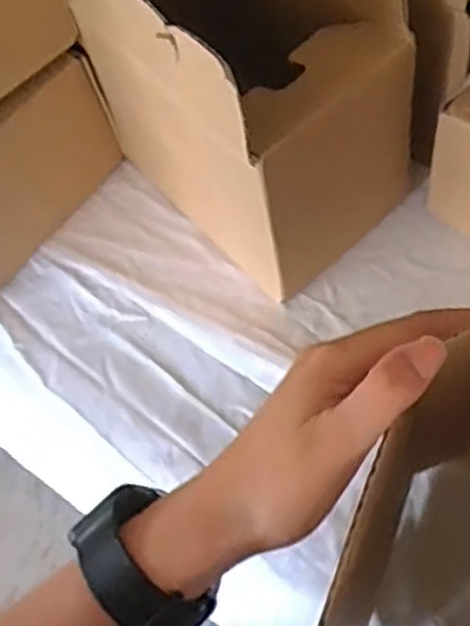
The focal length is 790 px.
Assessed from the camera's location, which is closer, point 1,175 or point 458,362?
point 458,362

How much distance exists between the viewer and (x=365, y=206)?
0.542 metres

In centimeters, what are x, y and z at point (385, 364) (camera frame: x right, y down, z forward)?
(5.4, 1.8, 28.5)

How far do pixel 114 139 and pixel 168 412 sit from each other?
220mm

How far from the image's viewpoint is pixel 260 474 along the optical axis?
304 mm

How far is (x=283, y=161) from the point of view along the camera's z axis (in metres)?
0.430

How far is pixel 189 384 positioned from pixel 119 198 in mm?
162

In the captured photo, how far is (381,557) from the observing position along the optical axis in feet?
1.531

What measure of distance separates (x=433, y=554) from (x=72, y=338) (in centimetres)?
27.5

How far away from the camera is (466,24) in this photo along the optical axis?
46.1 centimetres

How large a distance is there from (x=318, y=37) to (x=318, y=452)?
11.23 inches

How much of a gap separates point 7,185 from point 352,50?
0.272m

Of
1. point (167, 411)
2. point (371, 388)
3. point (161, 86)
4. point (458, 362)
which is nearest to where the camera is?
point (371, 388)

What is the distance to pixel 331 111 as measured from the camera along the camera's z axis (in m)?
0.432

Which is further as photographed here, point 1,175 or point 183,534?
point 1,175

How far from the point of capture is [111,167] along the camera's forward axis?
627 millimetres

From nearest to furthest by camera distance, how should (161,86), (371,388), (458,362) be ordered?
(371,388)
(458,362)
(161,86)

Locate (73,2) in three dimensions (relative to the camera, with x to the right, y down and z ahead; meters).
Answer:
(-0.104, -0.198, 0.494)

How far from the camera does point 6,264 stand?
63.2 centimetres

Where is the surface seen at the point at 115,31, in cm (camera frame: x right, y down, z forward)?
(-7.1, -16.8, 46.2)

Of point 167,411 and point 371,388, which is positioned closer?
point 371,388

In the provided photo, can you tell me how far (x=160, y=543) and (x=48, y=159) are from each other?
1.162 ft

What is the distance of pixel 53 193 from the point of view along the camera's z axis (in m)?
0.612
